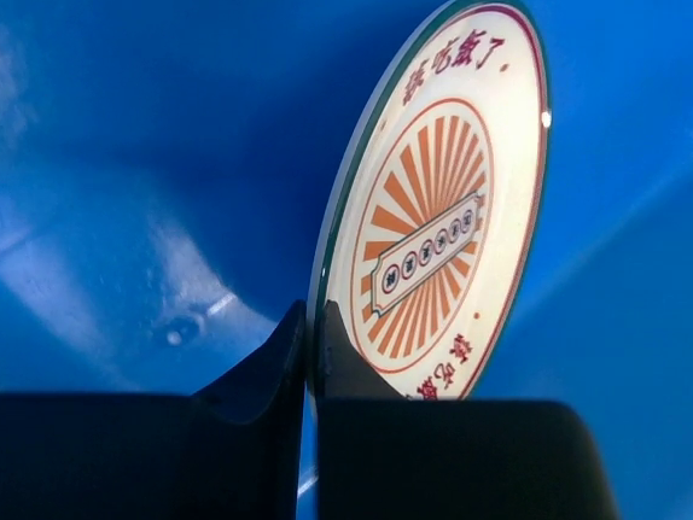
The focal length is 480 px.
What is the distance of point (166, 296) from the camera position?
0.606ft

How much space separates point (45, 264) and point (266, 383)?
11.5 cm

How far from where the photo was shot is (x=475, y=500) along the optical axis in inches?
1.18

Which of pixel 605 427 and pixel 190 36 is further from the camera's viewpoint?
pixel 605 427

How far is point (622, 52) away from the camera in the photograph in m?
0.260

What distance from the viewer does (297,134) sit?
18.3 cm

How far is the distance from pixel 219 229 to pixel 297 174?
0.126ft

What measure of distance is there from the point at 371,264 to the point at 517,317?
16.8cm

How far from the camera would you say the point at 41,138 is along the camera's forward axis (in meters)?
0.139

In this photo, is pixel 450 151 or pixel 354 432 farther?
pixel 450 151

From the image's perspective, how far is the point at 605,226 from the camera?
1.061ft

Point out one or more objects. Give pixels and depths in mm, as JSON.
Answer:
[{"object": "blue bin", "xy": [93, 142], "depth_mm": 147}, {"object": "orange-sunburst plate", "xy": [437, 203], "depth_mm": 210}]

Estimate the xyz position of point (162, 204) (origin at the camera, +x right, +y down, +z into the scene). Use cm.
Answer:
(-6.6, -2.0, 16.8)

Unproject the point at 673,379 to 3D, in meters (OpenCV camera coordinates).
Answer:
(0.180, 0.066, 0.264)

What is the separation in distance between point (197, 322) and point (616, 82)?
260 millimetres

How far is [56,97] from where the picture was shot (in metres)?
0.137

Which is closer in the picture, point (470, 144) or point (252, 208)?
point (252, 208)

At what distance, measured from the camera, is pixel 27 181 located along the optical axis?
142 millimetres
